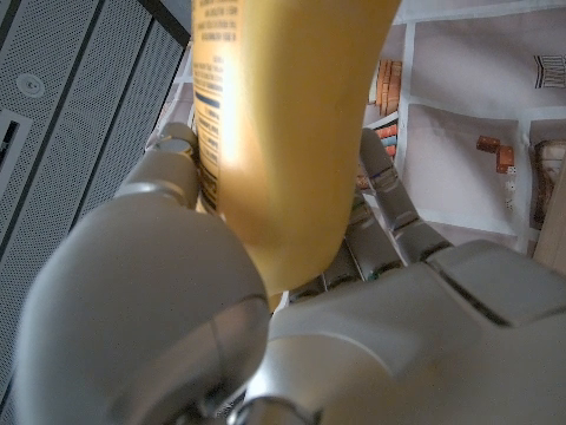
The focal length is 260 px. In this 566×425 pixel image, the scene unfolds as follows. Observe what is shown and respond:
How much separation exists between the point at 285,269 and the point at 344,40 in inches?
2.56

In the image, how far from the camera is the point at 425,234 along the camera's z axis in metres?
0.10

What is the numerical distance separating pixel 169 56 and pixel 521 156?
61.81 inches

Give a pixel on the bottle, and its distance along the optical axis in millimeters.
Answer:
(276,118), 71 millimeters

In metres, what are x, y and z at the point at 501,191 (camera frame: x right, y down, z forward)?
(0.349, -0.030, 0.389)

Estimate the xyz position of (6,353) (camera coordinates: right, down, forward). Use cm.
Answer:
(-114.2, 54.2, 119.1)

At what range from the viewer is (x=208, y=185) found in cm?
9.3

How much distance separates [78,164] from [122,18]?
610 mm

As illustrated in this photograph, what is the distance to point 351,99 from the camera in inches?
2.80

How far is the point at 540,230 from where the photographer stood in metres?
0.36

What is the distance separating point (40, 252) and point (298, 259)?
1.50 m

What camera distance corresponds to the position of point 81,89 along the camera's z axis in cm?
116.7

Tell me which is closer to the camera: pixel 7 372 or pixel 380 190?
pixel 380 190

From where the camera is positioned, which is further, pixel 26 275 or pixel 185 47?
pixel 185 47

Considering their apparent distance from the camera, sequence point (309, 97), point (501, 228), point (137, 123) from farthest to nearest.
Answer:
1. point (137, 123)
2. point (501, 228)
3. point (309, 97)

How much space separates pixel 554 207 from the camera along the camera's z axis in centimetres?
33.9

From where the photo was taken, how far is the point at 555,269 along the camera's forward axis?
0.965ft

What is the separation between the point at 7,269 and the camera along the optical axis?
1.12 meters
